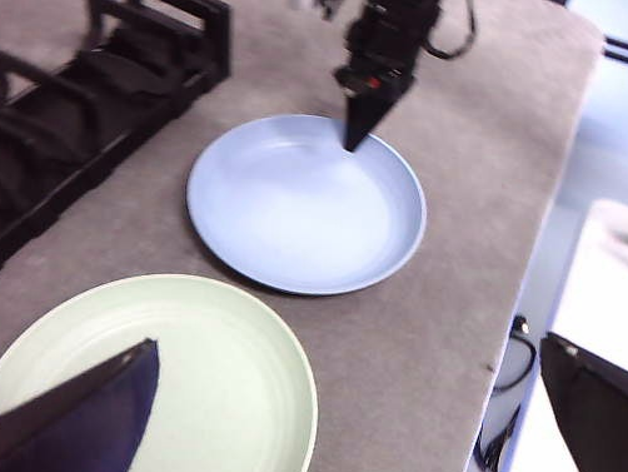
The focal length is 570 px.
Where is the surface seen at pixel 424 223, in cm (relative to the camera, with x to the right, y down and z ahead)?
(9.6, -1.1, 48.6)

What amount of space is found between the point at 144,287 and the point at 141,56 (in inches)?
10.71

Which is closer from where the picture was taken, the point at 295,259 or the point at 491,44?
the point at 295,259

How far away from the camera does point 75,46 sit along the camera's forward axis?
0.60 m

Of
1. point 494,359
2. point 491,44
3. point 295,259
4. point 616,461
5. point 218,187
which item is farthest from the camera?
point 491,44

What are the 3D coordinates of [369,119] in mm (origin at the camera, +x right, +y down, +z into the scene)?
(48, -101, 489)

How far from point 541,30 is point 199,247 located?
1.844 ft

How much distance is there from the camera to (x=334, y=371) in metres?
0.41

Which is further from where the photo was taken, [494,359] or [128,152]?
[128,152]

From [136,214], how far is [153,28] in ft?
0.59

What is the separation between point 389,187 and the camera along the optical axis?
52.4 cm

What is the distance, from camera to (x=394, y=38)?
0.44 meters

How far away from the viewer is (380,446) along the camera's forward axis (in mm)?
378

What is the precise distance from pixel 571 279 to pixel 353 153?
0.23m

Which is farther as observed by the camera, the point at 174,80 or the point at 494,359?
the point at 174,80

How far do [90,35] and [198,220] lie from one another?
0.24m

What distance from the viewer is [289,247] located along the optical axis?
0.47m

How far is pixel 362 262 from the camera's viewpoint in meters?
0.47

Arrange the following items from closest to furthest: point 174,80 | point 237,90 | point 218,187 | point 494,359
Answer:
1. point 494,359
2. point 218,187
3. point 174,80
4. point 237,90

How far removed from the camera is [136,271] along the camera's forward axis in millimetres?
445

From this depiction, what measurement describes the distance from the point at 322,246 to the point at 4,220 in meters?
0.24

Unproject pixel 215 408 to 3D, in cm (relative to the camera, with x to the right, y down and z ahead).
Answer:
(-6.4, 11.3, 37.8)

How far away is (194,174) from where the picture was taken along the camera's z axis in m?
0.48
